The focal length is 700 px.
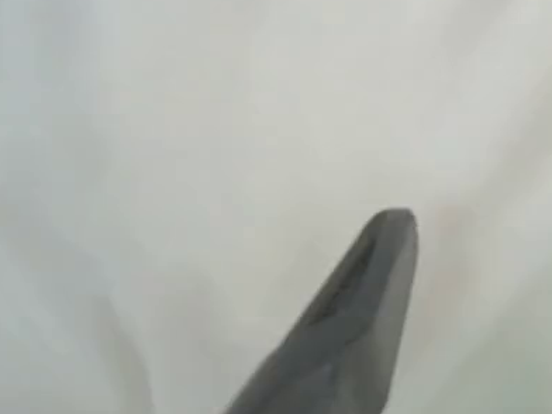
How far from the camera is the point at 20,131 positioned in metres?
0.156

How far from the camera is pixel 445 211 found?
0.403 feet

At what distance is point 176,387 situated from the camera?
0.150 meters

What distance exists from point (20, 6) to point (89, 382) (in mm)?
74

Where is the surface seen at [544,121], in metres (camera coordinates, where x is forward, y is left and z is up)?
(0.114, -0.045, 0.015)

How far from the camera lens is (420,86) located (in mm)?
125

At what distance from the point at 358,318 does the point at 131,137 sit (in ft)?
0.261

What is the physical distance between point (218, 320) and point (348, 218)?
32mm

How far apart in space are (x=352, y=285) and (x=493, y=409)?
50 millimetres

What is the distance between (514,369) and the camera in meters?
0.118

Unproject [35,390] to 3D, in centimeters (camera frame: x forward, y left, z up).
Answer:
(16.2, 4.4, -3.6)

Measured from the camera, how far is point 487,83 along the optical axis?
118mm

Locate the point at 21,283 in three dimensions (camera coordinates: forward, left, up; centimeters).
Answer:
(15.9, 4.6, -1.5)

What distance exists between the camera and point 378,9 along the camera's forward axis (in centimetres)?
12.8

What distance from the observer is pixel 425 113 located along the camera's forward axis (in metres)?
0.124

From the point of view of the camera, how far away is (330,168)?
0.134m
